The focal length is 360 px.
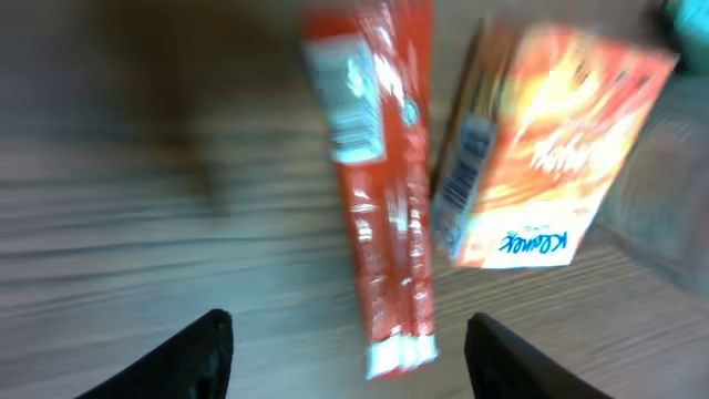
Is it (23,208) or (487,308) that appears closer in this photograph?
(23,208)

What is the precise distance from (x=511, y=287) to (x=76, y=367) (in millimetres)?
182

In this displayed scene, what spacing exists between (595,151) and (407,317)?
8.3 cm

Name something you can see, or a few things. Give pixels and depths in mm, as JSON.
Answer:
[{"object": "orange cardboard box", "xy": [544, 144], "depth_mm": 106}]

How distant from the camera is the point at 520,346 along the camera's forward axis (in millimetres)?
72

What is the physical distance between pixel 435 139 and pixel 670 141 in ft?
0.234

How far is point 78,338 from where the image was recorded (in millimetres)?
121

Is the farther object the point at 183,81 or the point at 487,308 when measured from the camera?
the point at 487,308

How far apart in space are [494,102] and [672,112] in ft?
0.213

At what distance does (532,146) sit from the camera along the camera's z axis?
10.5cm

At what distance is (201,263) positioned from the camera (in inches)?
4.75

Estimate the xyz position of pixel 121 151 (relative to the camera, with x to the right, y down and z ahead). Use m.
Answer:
(-0.063, -0.013, 0.098)

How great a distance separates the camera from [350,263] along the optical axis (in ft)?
0.456

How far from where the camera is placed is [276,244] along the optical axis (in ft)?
0.412

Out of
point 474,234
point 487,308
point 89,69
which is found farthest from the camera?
point 487,308

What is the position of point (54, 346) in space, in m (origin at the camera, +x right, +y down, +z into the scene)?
(-0.100, 0.050, 0.120)

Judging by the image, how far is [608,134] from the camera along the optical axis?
11.1 cm

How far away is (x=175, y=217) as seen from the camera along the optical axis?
111mm
